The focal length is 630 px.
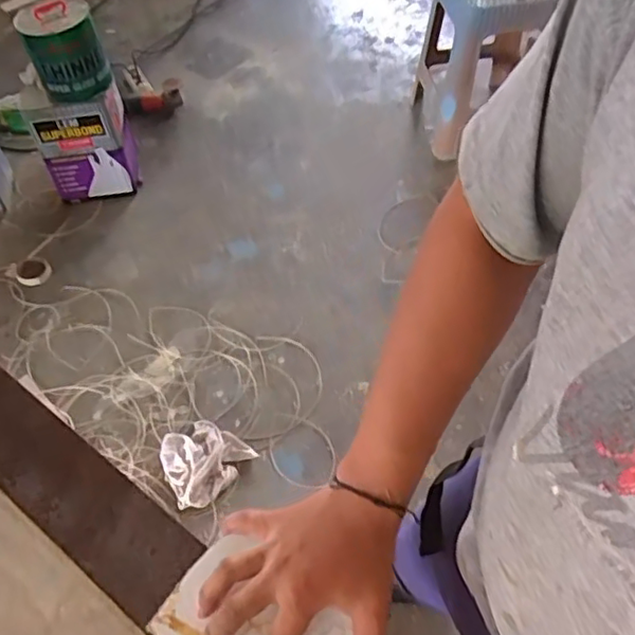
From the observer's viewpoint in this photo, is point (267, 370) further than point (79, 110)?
No

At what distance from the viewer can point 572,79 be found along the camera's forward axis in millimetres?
300

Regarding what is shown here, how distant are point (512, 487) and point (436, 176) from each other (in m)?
1.814

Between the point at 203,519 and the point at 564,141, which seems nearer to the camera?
the point at 564,141

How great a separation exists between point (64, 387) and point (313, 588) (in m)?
1.301

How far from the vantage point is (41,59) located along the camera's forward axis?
1.592 meters

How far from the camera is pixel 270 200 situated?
77.20 inches

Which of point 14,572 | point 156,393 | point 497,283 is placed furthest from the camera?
point 156,393

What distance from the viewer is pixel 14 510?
54.7cm

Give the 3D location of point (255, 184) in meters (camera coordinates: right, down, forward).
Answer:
(-0.196, -0.420, 1.997)

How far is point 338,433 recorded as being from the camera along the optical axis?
1473mm

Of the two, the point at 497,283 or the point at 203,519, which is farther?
the point at 203,519

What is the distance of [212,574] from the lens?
0.463m

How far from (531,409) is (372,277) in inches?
57.43

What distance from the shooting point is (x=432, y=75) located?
2223 millimetres

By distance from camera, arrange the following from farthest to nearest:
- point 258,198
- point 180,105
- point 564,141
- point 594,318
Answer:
point 180,105
point 258,198
point 564,141
point 594,318

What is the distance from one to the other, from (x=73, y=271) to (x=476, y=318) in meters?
1.614

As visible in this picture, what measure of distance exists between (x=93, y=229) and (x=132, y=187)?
0.190m

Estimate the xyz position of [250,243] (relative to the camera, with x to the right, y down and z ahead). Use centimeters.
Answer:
(-19.6, -21.5, 184.3)

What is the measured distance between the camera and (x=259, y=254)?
1.817 meters

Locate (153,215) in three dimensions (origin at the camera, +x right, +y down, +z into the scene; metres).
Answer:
(-0.502, -0.313, 1.939)

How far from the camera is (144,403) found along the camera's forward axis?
59.89 inches

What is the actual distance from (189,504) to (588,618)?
45.47 inches
